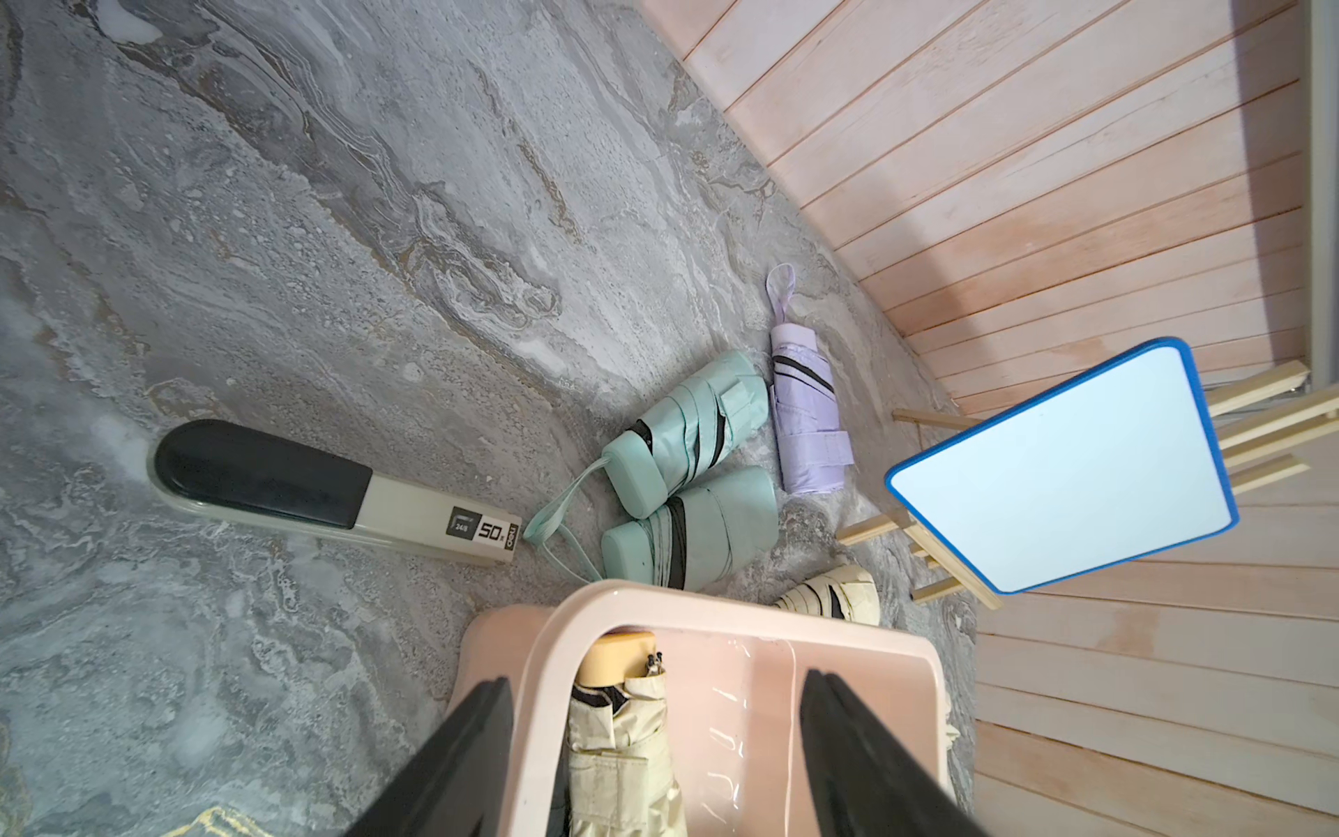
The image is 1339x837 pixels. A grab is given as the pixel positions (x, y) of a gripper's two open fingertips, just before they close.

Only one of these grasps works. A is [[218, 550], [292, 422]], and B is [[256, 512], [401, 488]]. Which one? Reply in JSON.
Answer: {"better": "A", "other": "too_narrow"}

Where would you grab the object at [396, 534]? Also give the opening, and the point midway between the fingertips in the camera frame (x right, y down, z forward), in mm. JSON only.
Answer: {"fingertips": [[321, 573], [375, 439]], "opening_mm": 59, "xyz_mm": [-140, 32, 214]}

